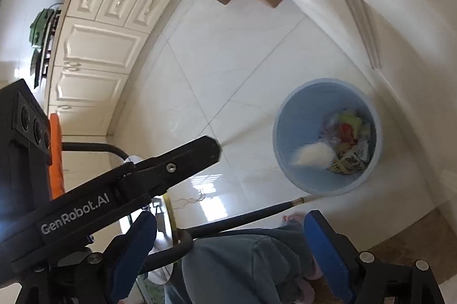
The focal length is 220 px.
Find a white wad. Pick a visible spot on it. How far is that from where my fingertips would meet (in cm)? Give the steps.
Where the fingertips would meet: pixel (231, 215), depth ≈ 12.9 cm
White wad: pixel (313, 155), depth ≈ 59.8 cm
Ahead = object depth - fingertip depth = 59.8 - 12.9 = 46.9 cm
Right of the fingertips ≈ 24.4 cm
Down from the fingertips ≈ -3.9 cm
Straight-line distance = √(ahead² + right² + down²) = √(46.9² + 24.4² + (-3.9)²) = 53.0 cm
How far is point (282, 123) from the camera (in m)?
0.511
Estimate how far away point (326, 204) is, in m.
0.660
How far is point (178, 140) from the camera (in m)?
1.241
